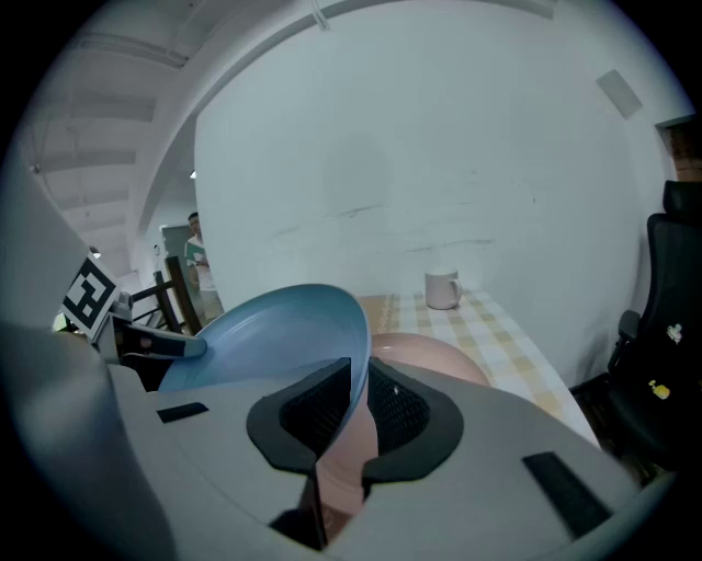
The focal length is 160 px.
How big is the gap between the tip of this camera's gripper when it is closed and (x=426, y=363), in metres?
0.168

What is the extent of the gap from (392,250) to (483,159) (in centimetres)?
39.7

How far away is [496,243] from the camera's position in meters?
0.404

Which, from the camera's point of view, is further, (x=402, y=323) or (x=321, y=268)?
(x=321, y=268)

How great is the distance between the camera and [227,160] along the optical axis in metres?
0.601

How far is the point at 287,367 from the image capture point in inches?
6.75

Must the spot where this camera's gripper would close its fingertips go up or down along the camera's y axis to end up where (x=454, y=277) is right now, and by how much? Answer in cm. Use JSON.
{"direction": "up", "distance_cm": 5.5}

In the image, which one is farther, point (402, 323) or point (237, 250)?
point (237, 250)

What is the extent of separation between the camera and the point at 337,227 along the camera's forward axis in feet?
1.773

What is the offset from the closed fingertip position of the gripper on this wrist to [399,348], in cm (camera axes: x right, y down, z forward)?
(7.6, 6.1, 14.6)

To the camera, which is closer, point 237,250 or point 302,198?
point 302,198

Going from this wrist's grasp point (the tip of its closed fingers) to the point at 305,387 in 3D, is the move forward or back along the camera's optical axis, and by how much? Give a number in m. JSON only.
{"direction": "back", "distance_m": 0.038}

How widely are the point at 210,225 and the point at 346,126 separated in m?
0.903

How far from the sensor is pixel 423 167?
410mm

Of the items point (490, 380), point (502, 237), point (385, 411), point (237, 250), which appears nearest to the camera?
point (385, 411)

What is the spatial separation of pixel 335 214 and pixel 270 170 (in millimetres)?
352

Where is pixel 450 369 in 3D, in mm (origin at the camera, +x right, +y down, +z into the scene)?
(126, 124, 190)

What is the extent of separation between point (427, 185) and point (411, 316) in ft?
1.215

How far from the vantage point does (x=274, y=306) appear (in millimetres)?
226

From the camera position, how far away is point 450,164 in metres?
0.385

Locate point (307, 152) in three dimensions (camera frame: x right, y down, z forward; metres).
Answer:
(-0.174, -0.445, 0.491)

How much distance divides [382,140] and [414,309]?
0.507m

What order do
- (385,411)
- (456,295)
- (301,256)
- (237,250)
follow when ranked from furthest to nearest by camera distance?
(237,250), (301,256), (456,295), (385,411)

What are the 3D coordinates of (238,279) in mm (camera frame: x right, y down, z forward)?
(-635, 7, 780)

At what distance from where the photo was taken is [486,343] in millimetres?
235

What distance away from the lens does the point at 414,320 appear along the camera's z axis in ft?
1.201

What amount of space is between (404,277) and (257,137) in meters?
0.844
